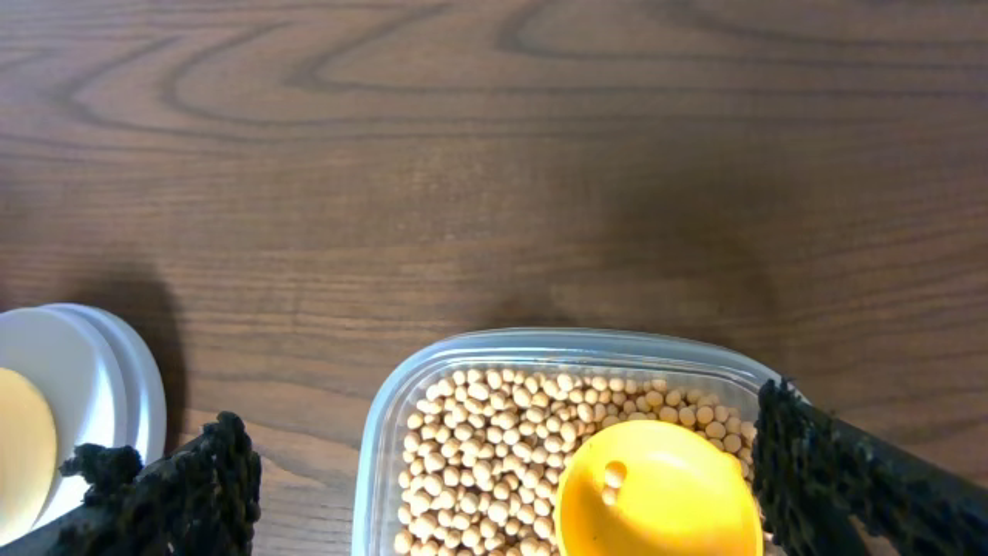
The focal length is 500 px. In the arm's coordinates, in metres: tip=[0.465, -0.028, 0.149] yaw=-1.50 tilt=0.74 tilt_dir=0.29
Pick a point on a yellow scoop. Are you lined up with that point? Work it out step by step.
Yellow scoop: pixel (676, 510)
Going straight down, the gripper lands at: (543, 442)
Gap right in the image ≈ 0.047 m
Gap up in the image ≈ -0.022 m
Image right, in the arm's axes = (cos(yaw), sin(yaw)) = (cos(-1.50), sin(-1.50)) = (0.071, -0.997)
Image up, in the arm's axes = (-sin(yaw), cos(yaw)) = (0.997, 0.071)
Move = gap right × image right + gap up × image up = 0.047 × (0.071, -0.997) + (-0.022) × (0.997, 0.071) = (-0.019, -0.048) m
New position = tip + move = (0.465, -0.028) + (-0.019, -0.048) = (0.446, -0.076) m
Length of the move = √((-0.019)² + (-0.048)²) = 0.052 m
Lined up (within 0.02 m)? 0.052 ≥ 0.02, so no
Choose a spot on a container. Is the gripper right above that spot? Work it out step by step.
Container: pixel (636, 355)
Going straight down, the gripper lands at: (543, 442)
Gap right in the image ≈ 0.036 m
Gap up in the image ≈ 0.031 m
Image right, in the arm's axes = (cos(yaw), sin(yaw)) = (cos(-1.50), sin(-1.50)) = (0.071, -0.997)
Image up, in the arm's axes = (-sin(yaw), cos(yaw)) = (0.997, 0.071)
Move = gap right × image right + gap up × image up = 0.036 × (0.071, -0.997) + 0.031 × (0.997, 0.071) = (0.033, -0.034) m
New position = tip + move = (0.465, -0.028) + (0.033, -0.034) = (0.498, -0.062) m
Length of the move = √(0.033² + (-0.034)²) = 0.047 m
Lined up (within 0.02 m)? 0.047 ≥ 0.02, so no
